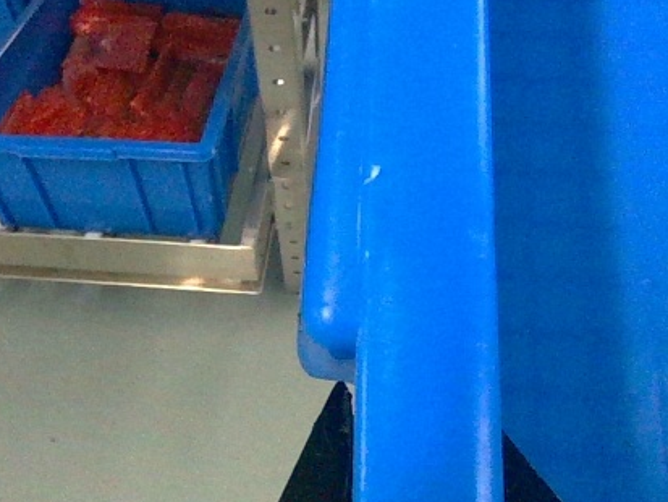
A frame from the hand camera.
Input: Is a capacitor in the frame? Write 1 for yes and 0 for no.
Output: 0
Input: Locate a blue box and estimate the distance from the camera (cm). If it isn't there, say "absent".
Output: column 99, row 183, 85.5 centimeters
